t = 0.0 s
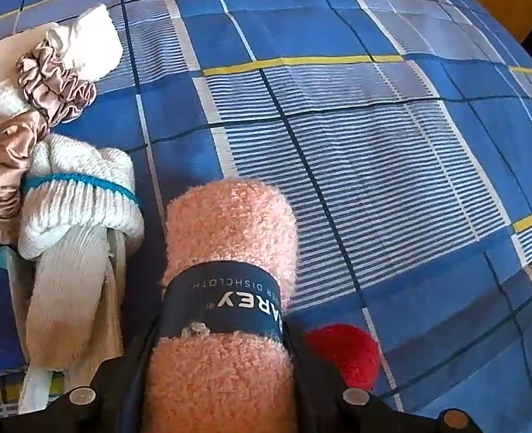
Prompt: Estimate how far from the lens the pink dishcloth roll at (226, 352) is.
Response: It's roughly 3.3 in from the lens.

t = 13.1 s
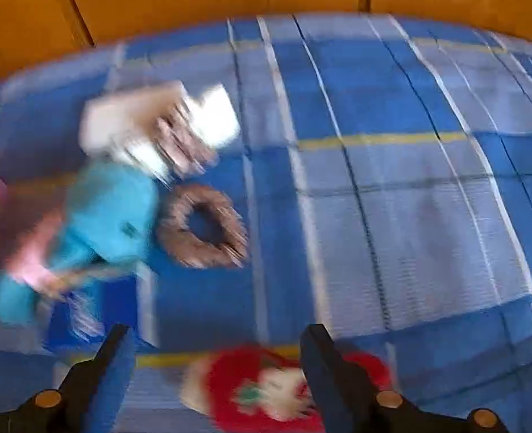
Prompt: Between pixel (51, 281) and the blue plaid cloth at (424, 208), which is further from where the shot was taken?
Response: The blue plaid cloth at (424, 208) is more distant.

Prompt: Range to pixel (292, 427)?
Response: Maybe 5.9 in.

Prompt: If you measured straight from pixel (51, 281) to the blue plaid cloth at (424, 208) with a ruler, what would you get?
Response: roughly 10.6 in

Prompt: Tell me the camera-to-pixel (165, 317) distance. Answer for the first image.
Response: 3.8 in.

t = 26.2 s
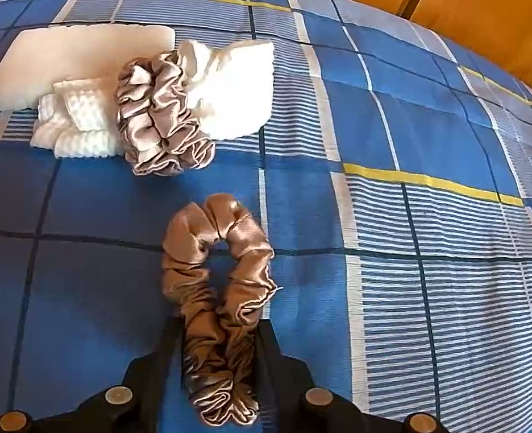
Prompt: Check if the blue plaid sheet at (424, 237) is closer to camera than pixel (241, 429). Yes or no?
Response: No

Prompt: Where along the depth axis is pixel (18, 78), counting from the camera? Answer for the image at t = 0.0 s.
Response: I'd say 6.3 in.

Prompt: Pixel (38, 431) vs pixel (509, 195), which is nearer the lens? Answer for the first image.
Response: Pixel (38, 431) is nearer.

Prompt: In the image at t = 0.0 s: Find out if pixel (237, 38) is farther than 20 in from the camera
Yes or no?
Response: No

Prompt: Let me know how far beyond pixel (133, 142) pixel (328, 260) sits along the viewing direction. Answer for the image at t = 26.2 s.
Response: Roughly 1.0 in.

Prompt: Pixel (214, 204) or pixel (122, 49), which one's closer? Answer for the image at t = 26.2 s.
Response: Pixel (214, 204), I think.

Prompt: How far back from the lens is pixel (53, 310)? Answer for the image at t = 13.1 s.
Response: Approximately 7.2 in.

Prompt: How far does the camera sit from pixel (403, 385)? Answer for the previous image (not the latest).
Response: Pixel (403, 385) sits about 7.2 in away.

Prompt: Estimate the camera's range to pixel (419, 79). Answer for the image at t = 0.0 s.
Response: The depth is 9.7 in.

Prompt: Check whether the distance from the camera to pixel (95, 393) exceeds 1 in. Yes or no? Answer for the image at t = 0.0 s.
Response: Yes

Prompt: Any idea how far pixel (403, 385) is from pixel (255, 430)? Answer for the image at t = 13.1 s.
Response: About 3.7 in apart.

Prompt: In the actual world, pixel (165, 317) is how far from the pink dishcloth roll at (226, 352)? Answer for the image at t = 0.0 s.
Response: Best guess: 1.0 in.

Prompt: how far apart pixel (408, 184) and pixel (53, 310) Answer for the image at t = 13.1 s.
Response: ~10.6 in

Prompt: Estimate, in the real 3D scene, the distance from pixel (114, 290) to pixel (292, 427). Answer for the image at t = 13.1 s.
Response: About 5.1 in, straight-line.

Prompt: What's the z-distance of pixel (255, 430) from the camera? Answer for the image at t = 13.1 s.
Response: 5.8 in, roughly.

